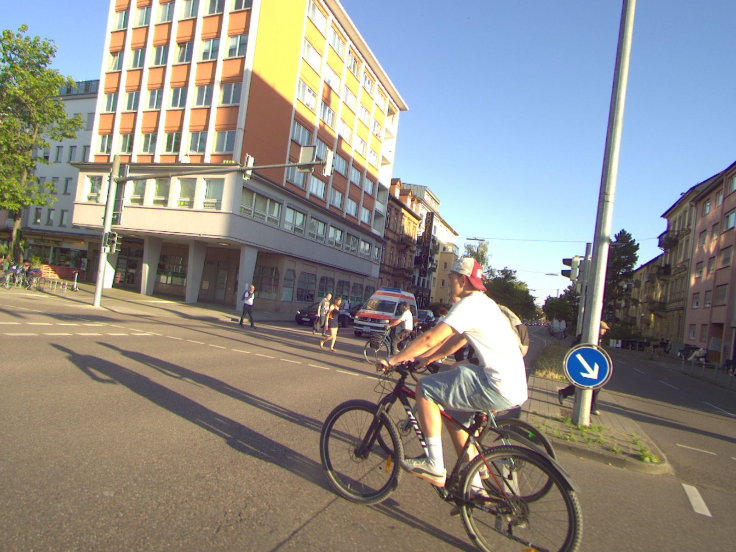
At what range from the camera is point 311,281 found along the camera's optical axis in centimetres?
3616

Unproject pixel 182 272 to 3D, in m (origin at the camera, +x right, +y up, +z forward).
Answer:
(-15.27, 0.30, 36.47)

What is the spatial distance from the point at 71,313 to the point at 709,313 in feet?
147

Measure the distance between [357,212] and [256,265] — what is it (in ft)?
45.4

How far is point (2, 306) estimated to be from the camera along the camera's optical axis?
541 inches

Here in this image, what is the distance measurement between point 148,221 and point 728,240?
42.9m

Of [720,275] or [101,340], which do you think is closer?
[101,340]

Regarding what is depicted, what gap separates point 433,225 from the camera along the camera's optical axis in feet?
230

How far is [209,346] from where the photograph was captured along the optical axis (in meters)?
10.6

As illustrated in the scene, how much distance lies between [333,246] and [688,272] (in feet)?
120

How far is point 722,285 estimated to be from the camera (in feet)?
122

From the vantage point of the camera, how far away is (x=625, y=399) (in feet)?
39.1

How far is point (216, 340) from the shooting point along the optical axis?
12.3m

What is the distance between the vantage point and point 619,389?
14172 millimetres

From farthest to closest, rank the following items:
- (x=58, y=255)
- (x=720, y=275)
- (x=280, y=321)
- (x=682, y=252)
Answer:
(x=682, y=252) → (x=58, y=255) → (x=720, y=275) → (x=280, y=321)

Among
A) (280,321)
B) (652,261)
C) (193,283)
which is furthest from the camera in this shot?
(652,261)

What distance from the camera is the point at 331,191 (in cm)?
3759

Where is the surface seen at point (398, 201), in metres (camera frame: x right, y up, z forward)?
(3.36, 8.22, 52.33)

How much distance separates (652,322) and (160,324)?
64.3m

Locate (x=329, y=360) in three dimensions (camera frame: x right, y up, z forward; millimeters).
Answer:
(-1001, -2032, 11283)

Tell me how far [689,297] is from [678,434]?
46429 millimetres

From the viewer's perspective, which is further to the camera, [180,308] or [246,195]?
[246,195]

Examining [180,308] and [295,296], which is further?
[295,296]
